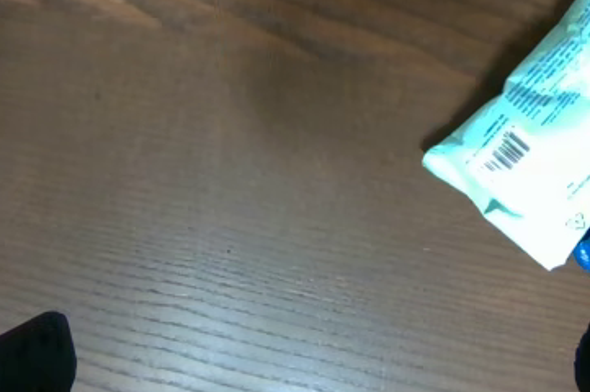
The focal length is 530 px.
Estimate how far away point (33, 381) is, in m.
0.087
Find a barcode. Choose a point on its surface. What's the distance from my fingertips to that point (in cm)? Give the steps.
Where the fingertips would meet: at (318, 344), depth ≈ 9.5 cm
Barcode: at (512, 147), depth ≈ 24.0 cm
Forward = object depth − fingertip depth = 24.0 − 9.5 = 14.5 cm
Right of the fingertips ≈ 8.6 cm
Down from the fingertips ≈ -3.7 cm
Total distance = √(forward² + right² + down²) = √(14.5² + 8.6² + (-3.7)²) = 17.3 cm
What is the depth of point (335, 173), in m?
0.263
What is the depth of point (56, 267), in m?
0.256
